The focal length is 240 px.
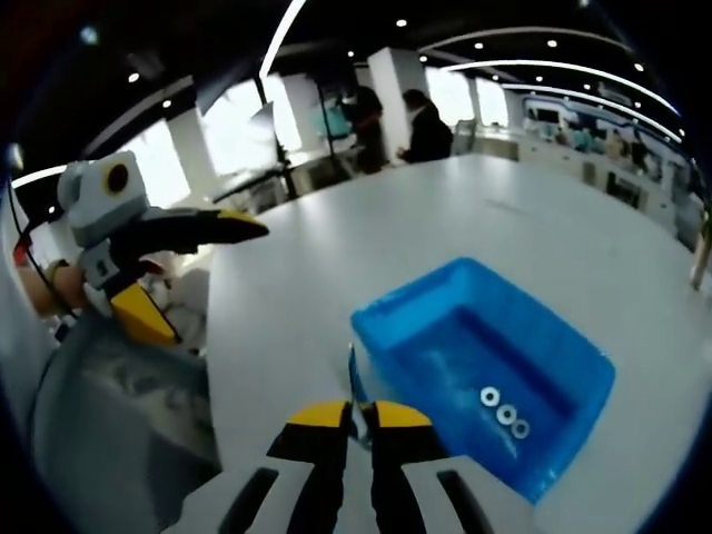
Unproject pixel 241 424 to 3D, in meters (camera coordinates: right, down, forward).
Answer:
(-0.103, 0.123, 0.162)

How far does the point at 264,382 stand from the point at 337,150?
2.190 m

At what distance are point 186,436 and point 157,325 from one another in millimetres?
159

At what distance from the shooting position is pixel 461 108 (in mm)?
3636

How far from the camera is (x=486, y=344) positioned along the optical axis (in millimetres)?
181

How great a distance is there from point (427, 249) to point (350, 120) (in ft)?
6.342

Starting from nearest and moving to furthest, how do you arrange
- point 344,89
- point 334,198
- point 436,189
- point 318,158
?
point 436,189 → point 334,198 → point 344,89 → point 318,158

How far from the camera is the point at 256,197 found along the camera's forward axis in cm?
199.7

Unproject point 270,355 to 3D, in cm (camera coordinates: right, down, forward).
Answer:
(-9.1, 7.3, 22.4)

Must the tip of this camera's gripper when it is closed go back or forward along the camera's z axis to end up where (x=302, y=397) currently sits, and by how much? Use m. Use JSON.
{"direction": "forward", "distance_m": 0.055}

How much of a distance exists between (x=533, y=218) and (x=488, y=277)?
1.010 feet

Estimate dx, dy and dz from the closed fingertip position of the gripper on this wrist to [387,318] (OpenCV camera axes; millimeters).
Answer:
(18, -35, 57)

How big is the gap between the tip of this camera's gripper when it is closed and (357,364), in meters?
0.075

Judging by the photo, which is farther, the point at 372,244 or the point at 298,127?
the point at 298,127

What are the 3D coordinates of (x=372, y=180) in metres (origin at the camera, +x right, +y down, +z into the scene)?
(0.042, -0.335, 0.707)

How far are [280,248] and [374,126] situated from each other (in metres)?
2.234

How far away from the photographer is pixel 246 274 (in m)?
0.373

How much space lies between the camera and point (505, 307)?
0.553 ft

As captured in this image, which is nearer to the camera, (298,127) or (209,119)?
(209,119)

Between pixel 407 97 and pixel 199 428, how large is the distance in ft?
6.359

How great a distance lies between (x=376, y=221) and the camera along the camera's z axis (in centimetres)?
43.3

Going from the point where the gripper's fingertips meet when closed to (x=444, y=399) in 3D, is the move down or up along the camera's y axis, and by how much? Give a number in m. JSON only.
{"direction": "down", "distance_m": 0.025}

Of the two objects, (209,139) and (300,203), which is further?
(209,139)

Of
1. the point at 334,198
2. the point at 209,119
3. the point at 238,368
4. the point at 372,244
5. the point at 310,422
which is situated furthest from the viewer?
the point at 209,119

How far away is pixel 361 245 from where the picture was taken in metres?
0.369

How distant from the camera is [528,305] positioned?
146 mm

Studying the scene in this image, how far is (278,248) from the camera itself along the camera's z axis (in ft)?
1.392
